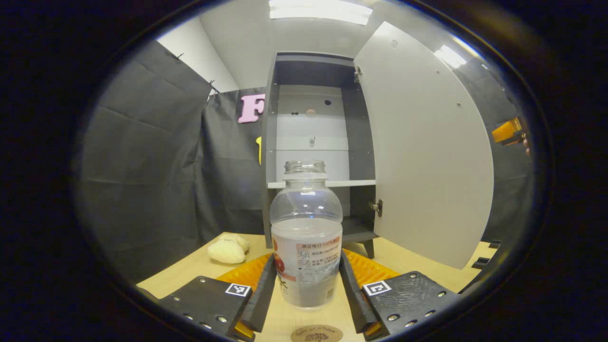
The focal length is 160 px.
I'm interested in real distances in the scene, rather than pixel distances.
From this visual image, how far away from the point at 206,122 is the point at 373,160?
1282 millimetres

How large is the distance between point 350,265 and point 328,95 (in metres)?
0.89

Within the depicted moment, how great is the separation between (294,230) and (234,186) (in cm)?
99.6

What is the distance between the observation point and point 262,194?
16.95 inches

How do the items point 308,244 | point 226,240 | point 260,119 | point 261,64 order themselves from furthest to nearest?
point 261,64 > point 260,119 > point 226,240 > point 308,244

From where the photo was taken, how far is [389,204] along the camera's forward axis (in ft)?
1.23

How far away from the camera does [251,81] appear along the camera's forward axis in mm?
2510

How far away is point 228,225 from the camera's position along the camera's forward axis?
944 millimetres

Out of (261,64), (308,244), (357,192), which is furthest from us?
(261,64)

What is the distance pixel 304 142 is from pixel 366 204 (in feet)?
1.41

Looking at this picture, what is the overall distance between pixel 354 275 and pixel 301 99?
2.801 ft

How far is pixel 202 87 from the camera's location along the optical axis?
100.4 cm

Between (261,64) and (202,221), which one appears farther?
(261,64)

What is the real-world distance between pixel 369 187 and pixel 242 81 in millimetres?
3312

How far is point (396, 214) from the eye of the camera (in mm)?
339

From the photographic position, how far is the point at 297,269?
9.8cm

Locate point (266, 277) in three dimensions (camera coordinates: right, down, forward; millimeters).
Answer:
(-29, 96, 92)

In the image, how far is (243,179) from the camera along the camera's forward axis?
996mm

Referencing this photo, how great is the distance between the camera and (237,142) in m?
1.06

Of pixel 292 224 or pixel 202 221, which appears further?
pixel 202 221

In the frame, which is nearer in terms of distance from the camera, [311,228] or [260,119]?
[311,228]

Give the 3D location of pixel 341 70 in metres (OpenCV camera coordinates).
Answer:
(0.186, -0.561, 0.556)

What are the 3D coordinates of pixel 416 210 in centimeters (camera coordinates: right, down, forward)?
(26.4, 9.9, 26.8)
